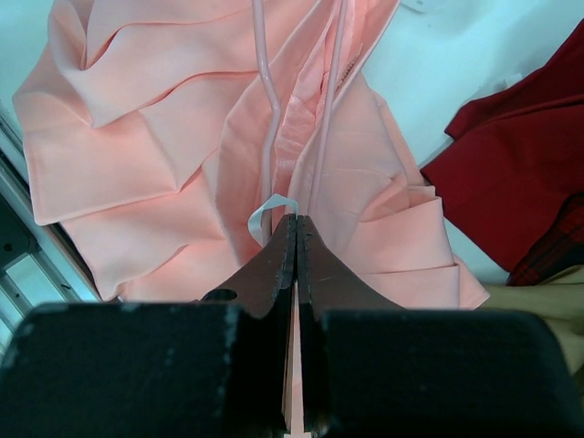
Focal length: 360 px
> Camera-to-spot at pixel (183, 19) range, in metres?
The depth is 0.262 meters.
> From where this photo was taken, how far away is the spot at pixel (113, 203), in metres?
I'd estimate 0.280 meters.
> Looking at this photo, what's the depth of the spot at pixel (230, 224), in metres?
Approximately 0.268 meters.
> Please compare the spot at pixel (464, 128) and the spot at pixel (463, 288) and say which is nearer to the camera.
The spot at pixel (463, 288) is the nearer one.
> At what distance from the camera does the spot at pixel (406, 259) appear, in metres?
Roughly 0.295 meters from the viewpoint.
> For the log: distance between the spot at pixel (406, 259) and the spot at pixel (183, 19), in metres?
They're about 0.253 meters apart.
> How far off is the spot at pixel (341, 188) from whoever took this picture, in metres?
Approximately 0.306 meters.
